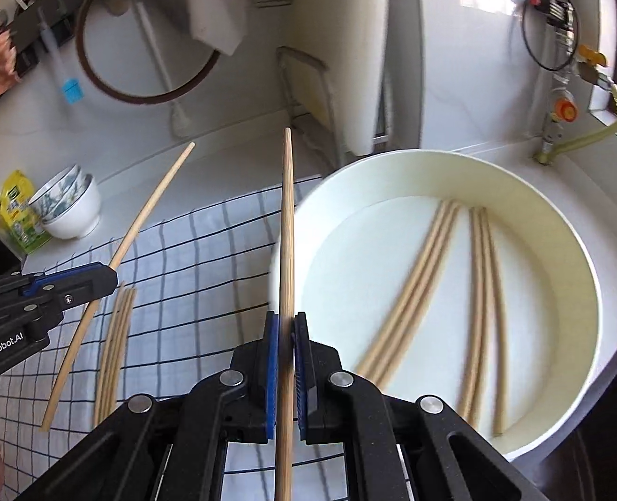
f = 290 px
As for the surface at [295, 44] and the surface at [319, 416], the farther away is the surface at [295, 44].
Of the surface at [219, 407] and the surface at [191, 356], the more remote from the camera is the surface at [191, 356].
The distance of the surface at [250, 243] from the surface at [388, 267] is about 164 mm.
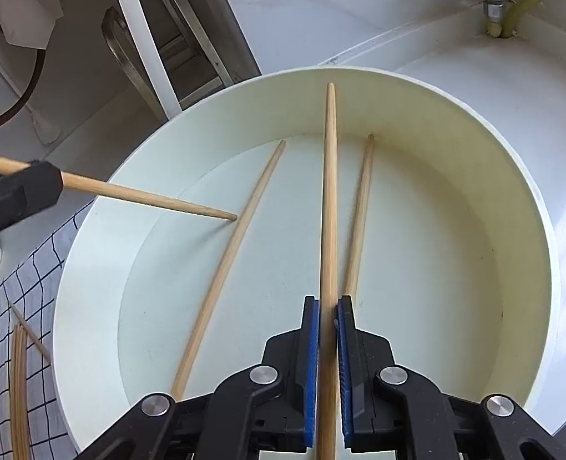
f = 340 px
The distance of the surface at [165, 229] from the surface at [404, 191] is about 185 mm.
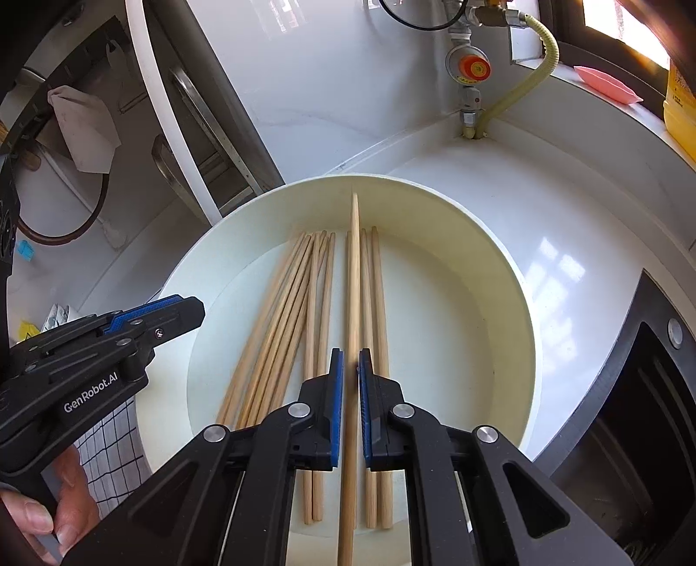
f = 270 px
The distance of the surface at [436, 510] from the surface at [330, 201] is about 230 mm.
